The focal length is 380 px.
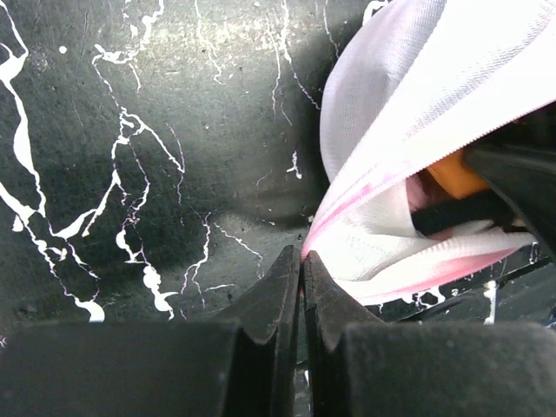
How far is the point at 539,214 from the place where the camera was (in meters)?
0.14

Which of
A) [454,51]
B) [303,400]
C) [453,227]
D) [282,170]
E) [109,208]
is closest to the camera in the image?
[454,51]

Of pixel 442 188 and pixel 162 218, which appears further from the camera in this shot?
pixel 162 218

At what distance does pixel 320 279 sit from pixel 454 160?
0.10 metres

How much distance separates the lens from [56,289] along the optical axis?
0.20 metres

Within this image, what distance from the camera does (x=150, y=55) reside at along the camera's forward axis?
0.18m

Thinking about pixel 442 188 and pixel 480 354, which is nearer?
pixel 480 354

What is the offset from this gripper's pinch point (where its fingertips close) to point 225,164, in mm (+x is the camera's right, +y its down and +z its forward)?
(-37, -43, 59)

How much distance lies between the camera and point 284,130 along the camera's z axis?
0.21 metres

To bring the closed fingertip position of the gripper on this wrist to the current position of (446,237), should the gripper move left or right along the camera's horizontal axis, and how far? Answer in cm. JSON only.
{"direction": "right", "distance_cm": 7.3}

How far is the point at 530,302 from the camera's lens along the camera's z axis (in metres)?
0.32

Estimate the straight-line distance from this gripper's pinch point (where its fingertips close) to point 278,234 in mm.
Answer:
78

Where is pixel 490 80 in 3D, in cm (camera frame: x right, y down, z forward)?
(6.4, -3.9, 10.8)

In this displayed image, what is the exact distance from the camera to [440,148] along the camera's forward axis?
0.11m

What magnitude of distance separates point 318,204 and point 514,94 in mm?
137

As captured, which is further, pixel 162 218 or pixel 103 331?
pixel 162 218

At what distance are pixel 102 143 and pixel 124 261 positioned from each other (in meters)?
0.06

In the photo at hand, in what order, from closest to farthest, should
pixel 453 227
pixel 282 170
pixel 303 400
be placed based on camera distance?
pixel 453 227 < pixel 282 170 < pixel 303 400

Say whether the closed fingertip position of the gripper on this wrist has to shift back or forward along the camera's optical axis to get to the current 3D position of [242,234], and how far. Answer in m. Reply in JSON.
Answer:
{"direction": "forward", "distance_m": 0.070}

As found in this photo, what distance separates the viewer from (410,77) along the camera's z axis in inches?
4.96

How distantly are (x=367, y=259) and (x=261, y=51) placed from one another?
0.12 m

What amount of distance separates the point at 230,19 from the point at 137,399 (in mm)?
197

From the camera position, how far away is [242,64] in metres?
0.20

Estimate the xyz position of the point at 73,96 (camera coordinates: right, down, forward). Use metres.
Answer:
(-0.094, -0.051, 0.179)

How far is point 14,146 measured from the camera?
0.18 metres

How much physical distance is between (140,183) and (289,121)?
0.09 meters

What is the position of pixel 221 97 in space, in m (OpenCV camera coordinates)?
(-0.029, -0.058, 0.199)
